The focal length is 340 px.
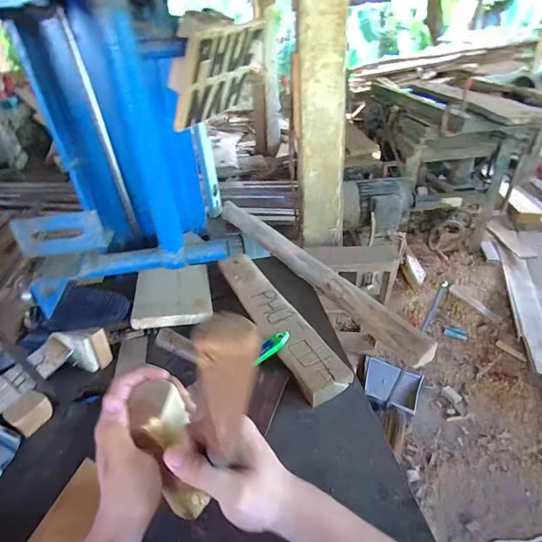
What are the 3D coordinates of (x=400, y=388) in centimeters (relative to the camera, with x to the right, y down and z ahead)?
(50.7, 45.9, 134.7)

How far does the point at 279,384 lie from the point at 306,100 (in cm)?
90.4

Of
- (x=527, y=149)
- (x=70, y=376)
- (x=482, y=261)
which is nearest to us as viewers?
(x=70, y=376)

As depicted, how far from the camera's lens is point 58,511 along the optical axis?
380 millimetres

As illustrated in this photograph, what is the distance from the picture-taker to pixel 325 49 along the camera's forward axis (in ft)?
3.312

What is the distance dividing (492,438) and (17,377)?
4.785ft

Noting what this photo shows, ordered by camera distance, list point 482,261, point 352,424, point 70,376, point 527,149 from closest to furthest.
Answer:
1. point 352,424
2. point 70,376
3. point 527,149
4. point 482,261

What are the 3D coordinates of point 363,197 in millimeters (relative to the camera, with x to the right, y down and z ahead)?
(404, -322, 1509)

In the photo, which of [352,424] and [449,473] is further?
[449,473]

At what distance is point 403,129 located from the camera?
1.699 meters

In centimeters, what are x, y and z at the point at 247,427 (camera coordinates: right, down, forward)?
(-2.1, 13.7, 30.1)

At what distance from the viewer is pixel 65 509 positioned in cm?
38.8

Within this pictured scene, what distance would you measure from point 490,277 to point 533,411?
76.2cm

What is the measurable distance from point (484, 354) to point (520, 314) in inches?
12.74

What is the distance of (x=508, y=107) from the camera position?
1.839 meters

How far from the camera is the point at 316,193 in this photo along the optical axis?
4.040 feet

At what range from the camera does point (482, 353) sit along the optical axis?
1.548 metres

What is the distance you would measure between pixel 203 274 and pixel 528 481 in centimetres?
123.8

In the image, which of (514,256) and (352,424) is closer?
(352,424)

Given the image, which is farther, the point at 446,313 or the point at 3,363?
the point at 446,313

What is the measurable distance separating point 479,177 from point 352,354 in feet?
4.137

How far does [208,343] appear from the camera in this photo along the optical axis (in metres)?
0.170

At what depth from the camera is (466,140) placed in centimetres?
181.8
